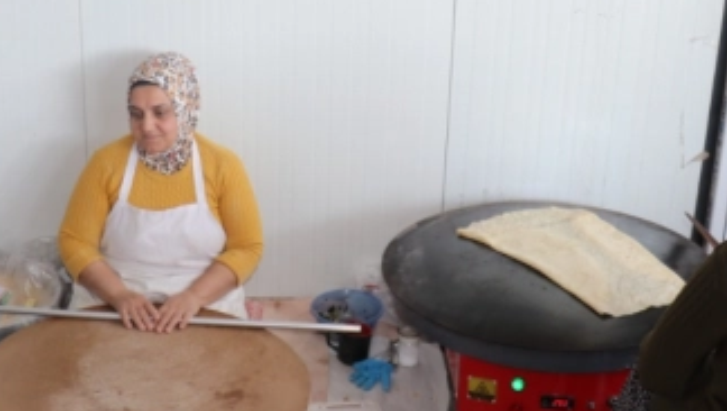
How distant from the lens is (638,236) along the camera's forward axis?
385 centimetres

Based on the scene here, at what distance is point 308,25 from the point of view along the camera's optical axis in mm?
3937

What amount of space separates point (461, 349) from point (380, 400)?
433mm

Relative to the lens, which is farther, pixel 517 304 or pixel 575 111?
pixel 575 111

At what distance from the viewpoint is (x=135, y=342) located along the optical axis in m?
3.05

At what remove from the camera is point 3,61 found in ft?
13.0

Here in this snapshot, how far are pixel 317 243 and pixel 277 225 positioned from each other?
15 centimetres

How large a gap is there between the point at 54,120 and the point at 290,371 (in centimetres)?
152

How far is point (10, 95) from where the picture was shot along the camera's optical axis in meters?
4.01

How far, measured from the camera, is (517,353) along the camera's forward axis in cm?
324

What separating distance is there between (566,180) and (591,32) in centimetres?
48

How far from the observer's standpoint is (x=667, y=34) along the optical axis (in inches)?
158

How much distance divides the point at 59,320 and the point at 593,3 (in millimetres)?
1883

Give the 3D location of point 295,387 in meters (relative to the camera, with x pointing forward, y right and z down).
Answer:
(2.88, -0.15, 0.41)

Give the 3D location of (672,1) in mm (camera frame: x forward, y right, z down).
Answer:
(3976, 911, -608)

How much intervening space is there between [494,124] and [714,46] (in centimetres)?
68

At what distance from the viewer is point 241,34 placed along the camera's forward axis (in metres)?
3.94

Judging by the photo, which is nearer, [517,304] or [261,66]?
[517,304]

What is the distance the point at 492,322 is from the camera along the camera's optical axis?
3.29 meters

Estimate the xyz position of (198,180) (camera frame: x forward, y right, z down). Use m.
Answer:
(3.53, -0.46, -0.07)

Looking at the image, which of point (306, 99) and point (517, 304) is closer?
point (517, 304)
